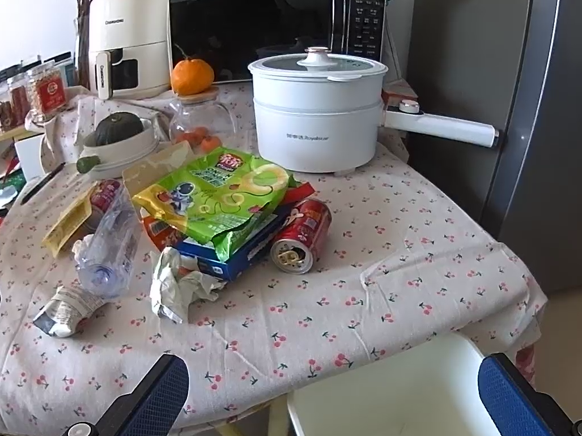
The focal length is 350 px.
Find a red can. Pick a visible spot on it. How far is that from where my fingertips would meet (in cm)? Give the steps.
Where the fingertips would meet: pixel (337, 353), depth ≈ 12.9 cm
Red can: pixel (298, 243), depth ≈ 36.9 cm
Ahead = object depth − fingertip depth = 36.9 − 12.9 = 24.0 cm
Right of the fingertips ≈ -3.9 cm
Down from the fingertips ≈ -5.1 cm
Straight-line distance = √(ahead² + right² + down²) = √(24.0² + (-3.9)² + (-5.1)²) = 24.8 cm
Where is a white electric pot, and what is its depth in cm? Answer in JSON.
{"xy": [318, 105], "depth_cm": 48.5}
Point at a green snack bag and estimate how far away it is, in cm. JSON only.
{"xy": [213, 197], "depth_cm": 39.0}
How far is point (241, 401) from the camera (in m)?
0.285
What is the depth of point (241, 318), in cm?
34.3
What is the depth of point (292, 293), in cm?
37.3
